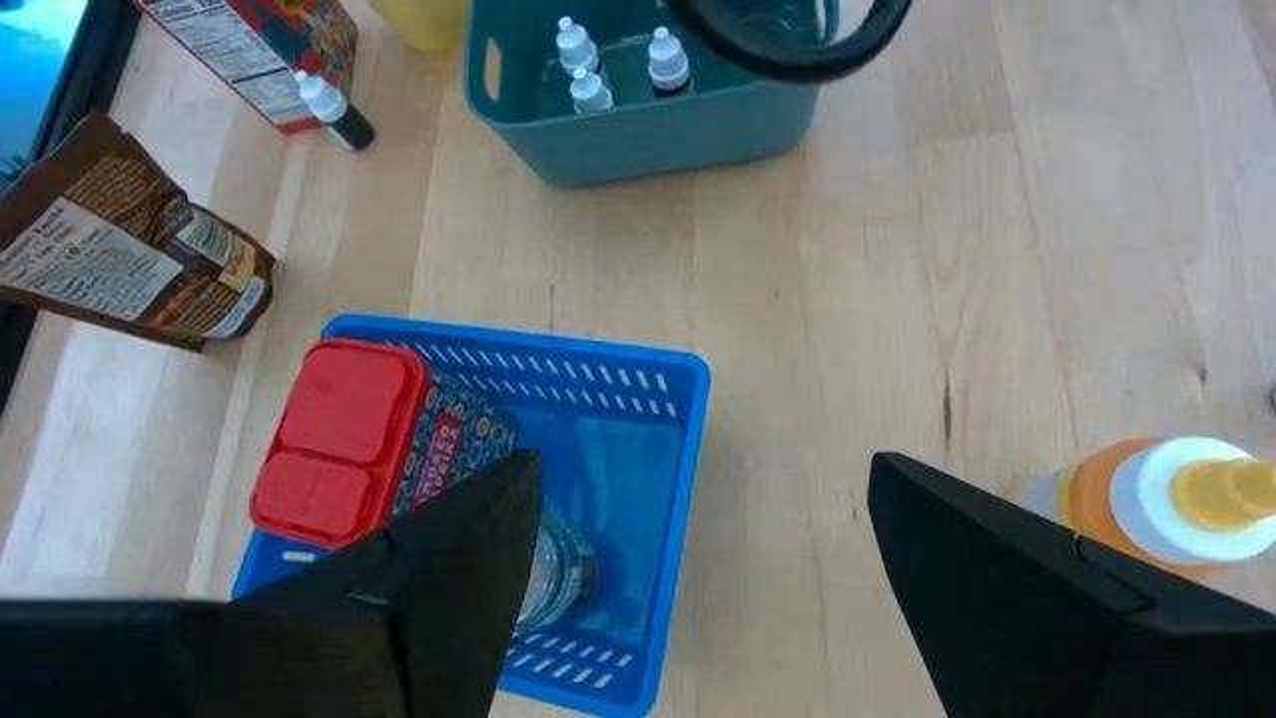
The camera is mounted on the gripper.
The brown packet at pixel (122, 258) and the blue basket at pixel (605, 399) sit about 216 mm from each other.
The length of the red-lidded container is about 64 mm.
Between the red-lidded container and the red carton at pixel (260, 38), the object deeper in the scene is the red carton.
